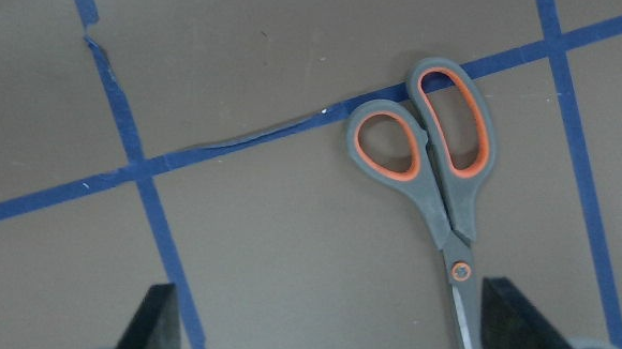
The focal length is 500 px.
I'm aiming for the handle at (462, 184): left or right from here? Tell me briefly.
My answer: right.
Please report the distance between the lens and the handle at (462, 184). Tell me briefly.
27.3 centimetres.
